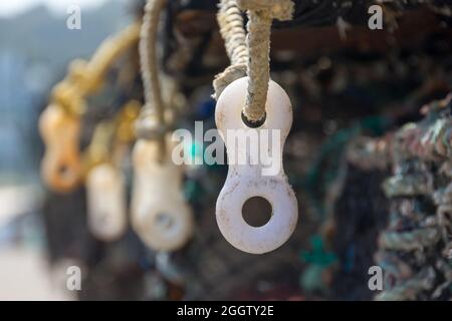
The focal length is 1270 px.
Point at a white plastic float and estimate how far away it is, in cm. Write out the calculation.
Pixel: (253, 174)
Edges: (245, 77), (259, 252)
Size in pixels = √((259 − 245)² + (252 − 77)²) = 176 px
True size ≈ 9.4 cm
Distance from the camera = focal length × true size / size in pixels = 1270 × 9.4 / 176 = 67.8 cm
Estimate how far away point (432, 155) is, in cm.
77.1
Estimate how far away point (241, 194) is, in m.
0.680
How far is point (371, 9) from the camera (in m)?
0.798
